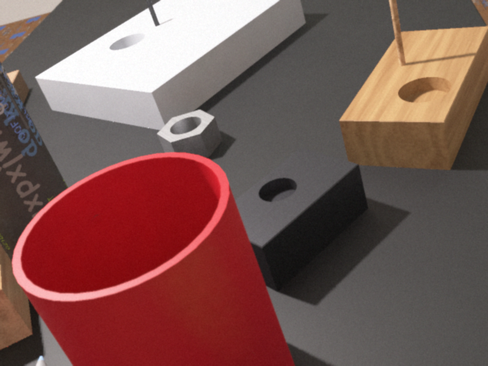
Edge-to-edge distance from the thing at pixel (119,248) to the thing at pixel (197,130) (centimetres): 14.6
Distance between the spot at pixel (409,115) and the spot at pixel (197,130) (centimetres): 15.6
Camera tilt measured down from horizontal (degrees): 32
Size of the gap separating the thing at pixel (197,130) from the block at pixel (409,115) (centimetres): 10.8
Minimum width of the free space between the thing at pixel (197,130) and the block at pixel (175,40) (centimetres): 2.5
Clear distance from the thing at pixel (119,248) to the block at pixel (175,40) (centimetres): 20.3
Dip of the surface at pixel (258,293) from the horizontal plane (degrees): 90
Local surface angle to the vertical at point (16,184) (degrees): 0
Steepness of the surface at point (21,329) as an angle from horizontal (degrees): 90
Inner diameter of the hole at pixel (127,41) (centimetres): 3.7
